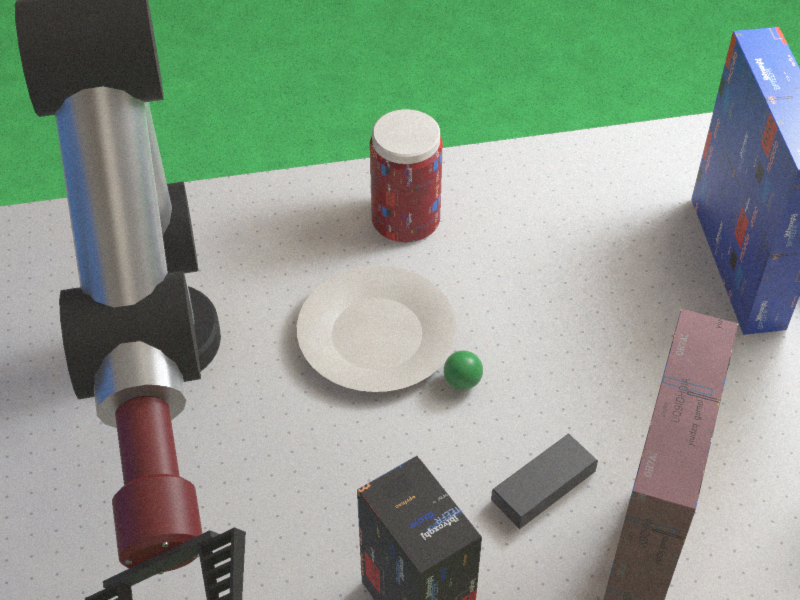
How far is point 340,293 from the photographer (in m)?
1.47

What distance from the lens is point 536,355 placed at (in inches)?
56.23

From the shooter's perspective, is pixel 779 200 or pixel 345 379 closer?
pixel 779 200

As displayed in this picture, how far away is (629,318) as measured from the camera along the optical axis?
1461mm

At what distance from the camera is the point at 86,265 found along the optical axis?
1.04 m

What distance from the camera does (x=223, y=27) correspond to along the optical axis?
126.23 inches

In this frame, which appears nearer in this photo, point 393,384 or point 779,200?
point 779,200

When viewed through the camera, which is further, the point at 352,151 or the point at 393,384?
the point at 352,151

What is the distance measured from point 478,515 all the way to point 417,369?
0.602 ft

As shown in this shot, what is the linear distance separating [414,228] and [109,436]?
42.2 cm

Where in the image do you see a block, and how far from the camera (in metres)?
(544, 480), 1.299 metres

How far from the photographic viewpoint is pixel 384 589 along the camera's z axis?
3.906 feet

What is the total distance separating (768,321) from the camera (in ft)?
4.70

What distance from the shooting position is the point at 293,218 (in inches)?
61.40

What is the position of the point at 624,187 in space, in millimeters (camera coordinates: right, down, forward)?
(277, -139, 1592)

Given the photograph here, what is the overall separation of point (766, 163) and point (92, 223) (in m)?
0.69

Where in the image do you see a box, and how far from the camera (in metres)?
[415, 538], 1.089 metres

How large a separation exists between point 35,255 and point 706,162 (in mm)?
795

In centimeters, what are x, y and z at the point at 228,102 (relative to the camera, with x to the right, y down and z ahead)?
(-40.3, -46.4, 303.2)
